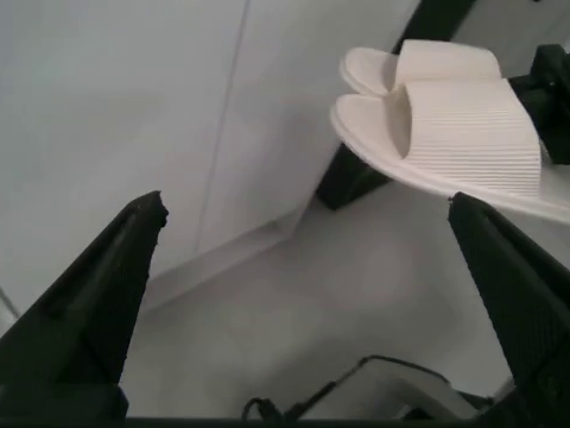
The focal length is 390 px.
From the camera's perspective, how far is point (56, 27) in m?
0.213

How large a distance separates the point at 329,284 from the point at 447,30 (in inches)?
20.74

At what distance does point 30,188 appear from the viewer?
26.7 cm

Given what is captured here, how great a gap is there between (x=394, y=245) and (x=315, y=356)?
1.193 ft

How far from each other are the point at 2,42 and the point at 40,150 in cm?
7.5

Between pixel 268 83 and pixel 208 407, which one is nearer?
pixel 268 83

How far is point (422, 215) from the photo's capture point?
3.422 ft

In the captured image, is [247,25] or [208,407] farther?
[208,407]

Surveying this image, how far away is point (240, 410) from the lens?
25.25 inches

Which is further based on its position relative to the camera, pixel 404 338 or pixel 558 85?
pixel 404 338

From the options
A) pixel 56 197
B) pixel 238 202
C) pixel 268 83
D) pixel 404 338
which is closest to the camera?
pixel 56 197

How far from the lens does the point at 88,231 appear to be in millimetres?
337

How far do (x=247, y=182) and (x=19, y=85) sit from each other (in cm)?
27.5

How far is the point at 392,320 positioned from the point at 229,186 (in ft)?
1.747

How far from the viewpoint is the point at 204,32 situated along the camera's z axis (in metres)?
0.285

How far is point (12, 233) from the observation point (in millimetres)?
282

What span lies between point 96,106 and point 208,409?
53.6cm

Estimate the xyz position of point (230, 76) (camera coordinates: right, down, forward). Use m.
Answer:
(-0.047, -0.118, 0.333)

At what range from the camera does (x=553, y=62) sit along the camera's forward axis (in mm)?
299

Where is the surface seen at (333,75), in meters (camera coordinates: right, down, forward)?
(0.054, -0.158, 0.445)

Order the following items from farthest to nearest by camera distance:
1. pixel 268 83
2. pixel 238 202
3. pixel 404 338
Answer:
pixel 404 338
pixel 238 202
pixel 268 83

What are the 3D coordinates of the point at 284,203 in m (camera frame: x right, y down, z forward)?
(-0.003, -0.015, 0.595)

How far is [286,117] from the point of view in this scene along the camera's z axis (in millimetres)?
433
